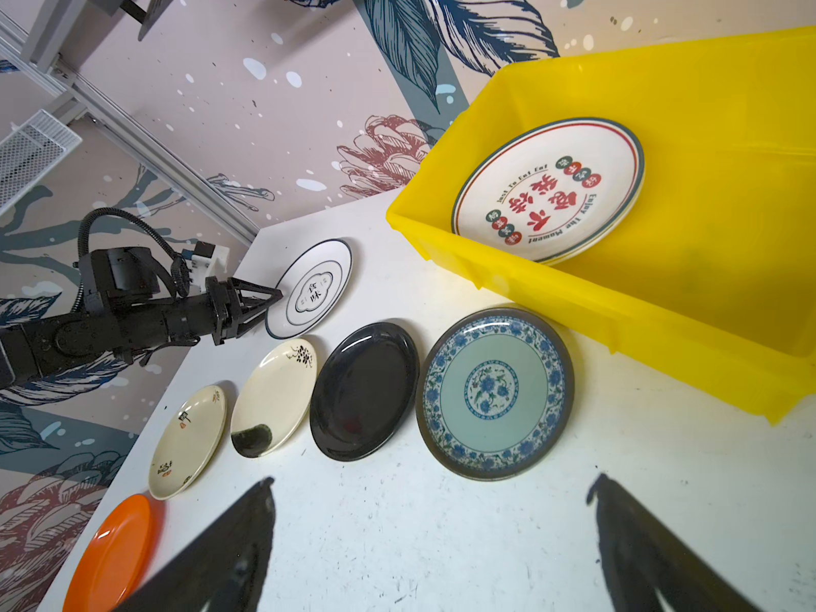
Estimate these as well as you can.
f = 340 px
**With pixel x increasing to the right, is the image centre's x minus the cream plate at pixel [194, 430]'s x-coordinate positive or negative?
(A) positive
(B) negative**
(A) positive

**To move the red-lettered plate at pixel [551, 192] away from the middle of the image, do I slide it left or right?
(A) left
(B) right**
(B) right

